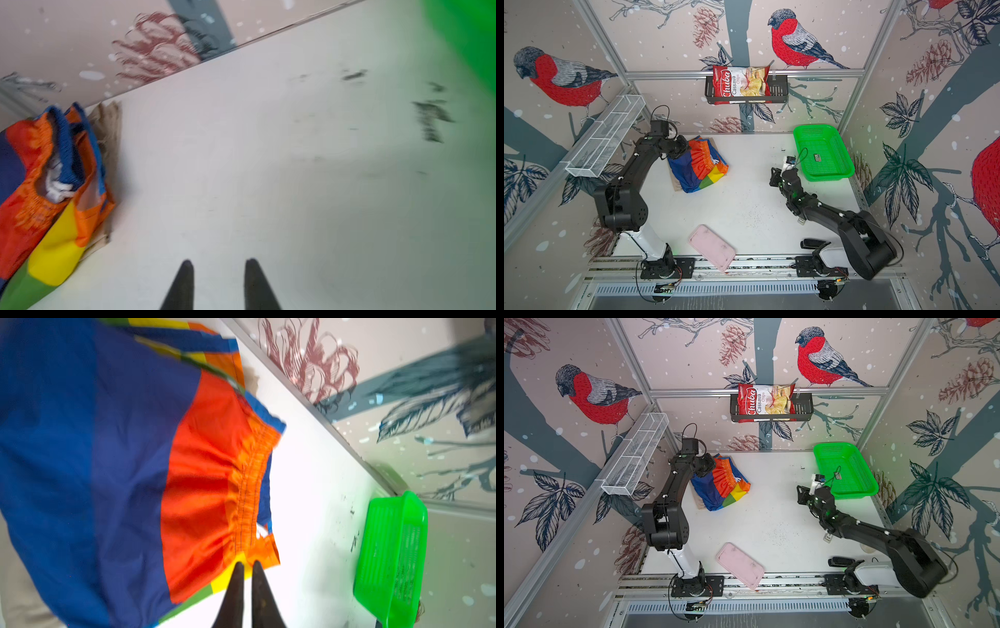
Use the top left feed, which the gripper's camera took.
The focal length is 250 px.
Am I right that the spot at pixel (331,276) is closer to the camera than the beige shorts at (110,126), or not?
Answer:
yep
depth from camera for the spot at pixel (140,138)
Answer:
42.0 centimeters
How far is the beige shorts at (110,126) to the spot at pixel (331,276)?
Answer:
45.9 centimeters
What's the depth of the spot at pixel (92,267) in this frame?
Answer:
31.5 centimeters
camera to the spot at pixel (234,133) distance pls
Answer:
33.7 centimeters
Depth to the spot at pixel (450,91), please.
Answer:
25.7 centimeters
